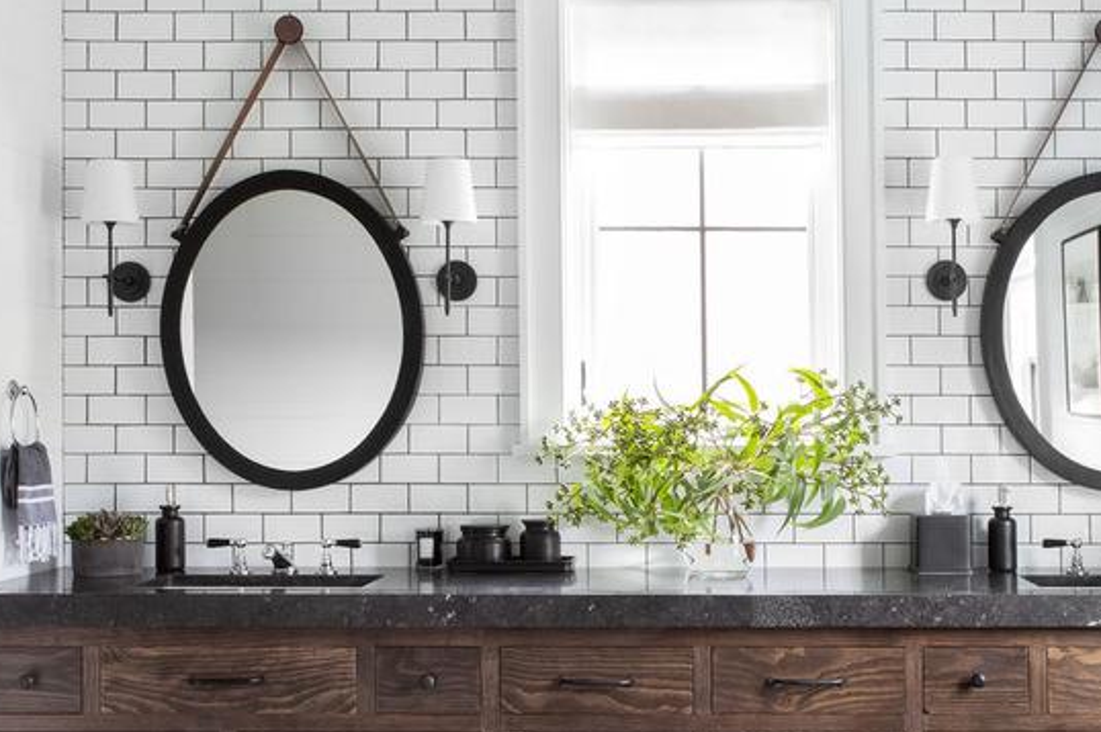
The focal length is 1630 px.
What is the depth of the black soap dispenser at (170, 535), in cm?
423.8
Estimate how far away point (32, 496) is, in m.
4.055
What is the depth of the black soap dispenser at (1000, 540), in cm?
414.5
